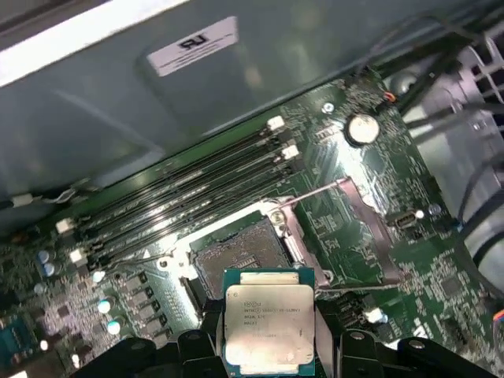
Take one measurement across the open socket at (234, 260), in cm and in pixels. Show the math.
Physical span ≈ 5.8 cm
Endpoints: (198, 278), (278, 240)
Apparent span = sqrt((278 - 198)^2 + (278 - 240)^2) = 89 px
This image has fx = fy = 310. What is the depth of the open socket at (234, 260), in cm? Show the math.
Depth = focal length * physical span / apparent span = 310 * 5.8 / 89 = 20.2 cm
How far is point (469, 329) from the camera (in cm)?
21.0
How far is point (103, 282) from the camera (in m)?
0.209
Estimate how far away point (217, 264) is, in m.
0.207
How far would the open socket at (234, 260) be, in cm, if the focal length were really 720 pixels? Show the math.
Depth = focal length * physical span / apparent span = 720 * 5.8 / 89 = 46.9 cm
